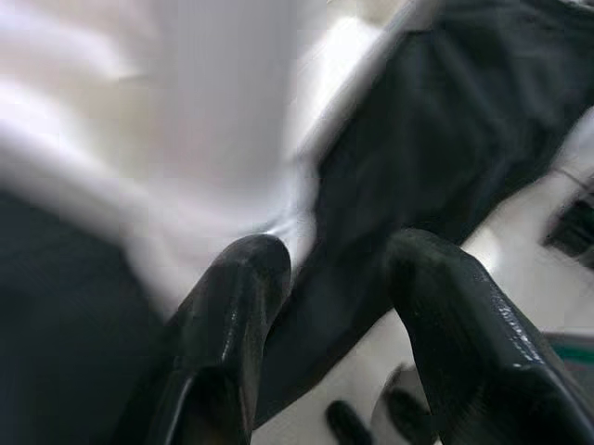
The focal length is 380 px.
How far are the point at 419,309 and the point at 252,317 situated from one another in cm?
3.5

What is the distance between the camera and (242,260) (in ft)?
0.251

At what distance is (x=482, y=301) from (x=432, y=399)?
0.026 m

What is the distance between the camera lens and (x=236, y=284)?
0.070 m

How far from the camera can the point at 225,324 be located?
0.202 ft

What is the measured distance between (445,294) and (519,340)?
14 millimetres

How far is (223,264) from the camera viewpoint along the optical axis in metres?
0.076

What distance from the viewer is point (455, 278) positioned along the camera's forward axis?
68 mm

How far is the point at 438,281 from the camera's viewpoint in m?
0.071

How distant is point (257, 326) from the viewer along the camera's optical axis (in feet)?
0.243

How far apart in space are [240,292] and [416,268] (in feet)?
0.123

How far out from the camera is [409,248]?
0.084m

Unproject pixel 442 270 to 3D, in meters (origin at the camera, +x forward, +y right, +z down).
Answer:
(0.071, 0.027, 0.009)

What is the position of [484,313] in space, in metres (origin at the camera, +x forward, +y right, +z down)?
(0.061, 0.030, 0.015)

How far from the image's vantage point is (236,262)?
75 mm

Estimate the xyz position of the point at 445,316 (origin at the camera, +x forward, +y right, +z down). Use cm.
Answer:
(6.8, 2.6, 1.7)
